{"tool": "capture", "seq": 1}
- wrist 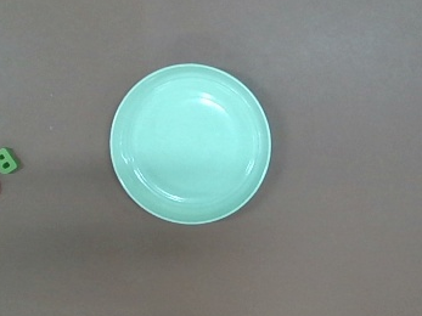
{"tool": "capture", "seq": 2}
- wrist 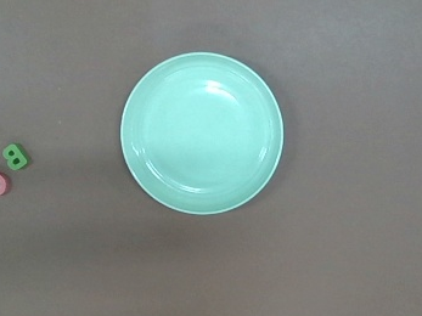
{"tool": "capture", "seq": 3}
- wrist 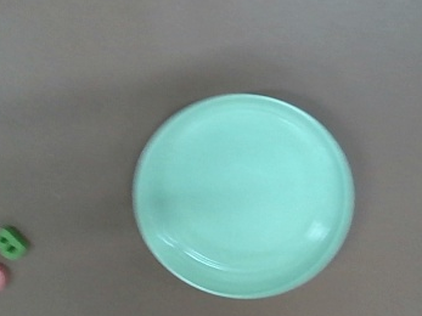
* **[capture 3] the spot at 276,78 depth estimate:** 42.4 cm
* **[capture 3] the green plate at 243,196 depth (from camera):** 45.1 cm
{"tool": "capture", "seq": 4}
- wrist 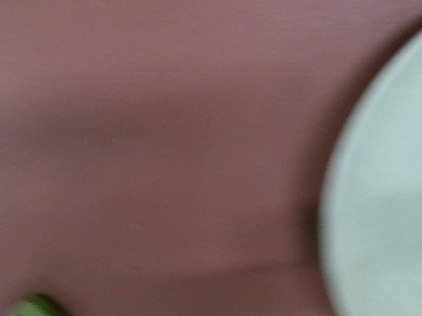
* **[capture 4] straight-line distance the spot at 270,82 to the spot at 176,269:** 10.0 cm
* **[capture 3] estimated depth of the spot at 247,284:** 45.8 cm
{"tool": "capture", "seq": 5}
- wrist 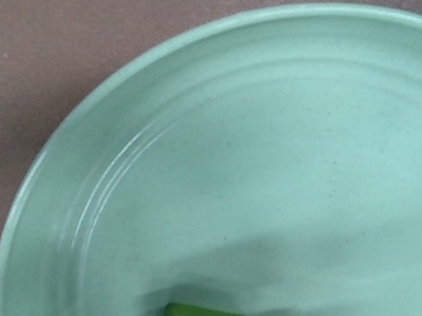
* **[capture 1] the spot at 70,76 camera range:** 60.6 cm
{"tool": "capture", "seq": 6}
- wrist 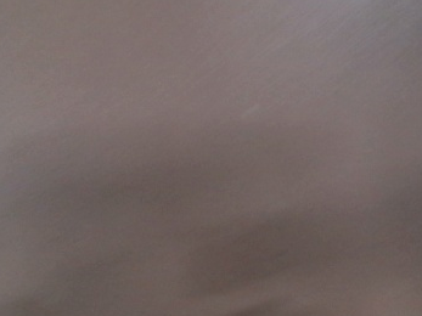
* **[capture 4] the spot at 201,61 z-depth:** 20.6 cm
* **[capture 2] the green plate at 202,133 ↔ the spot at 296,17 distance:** 18.1 cm
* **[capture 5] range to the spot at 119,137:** 14.7 cm
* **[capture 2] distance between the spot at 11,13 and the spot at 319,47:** 38.0 cm
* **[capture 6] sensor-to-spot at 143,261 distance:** 20.5 cm
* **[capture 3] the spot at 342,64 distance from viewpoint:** 41.5 cm
